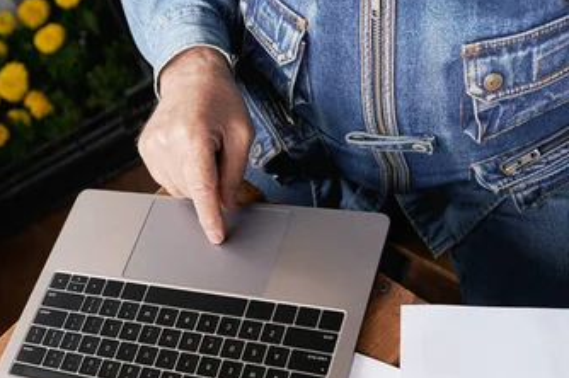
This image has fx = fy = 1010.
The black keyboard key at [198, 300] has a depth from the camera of thirty-four inches.
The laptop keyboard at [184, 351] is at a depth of thirty-three inches.
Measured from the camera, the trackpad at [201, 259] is thirty-five inches away.
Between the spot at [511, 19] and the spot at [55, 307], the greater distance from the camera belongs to the spot at [55, 307].
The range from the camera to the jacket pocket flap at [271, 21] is thirty-five inches.
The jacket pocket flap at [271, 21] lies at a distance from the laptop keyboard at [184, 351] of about twelve inches.
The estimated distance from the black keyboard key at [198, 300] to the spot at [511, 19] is thirteen inches.
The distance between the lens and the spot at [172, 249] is thirty-six inches.
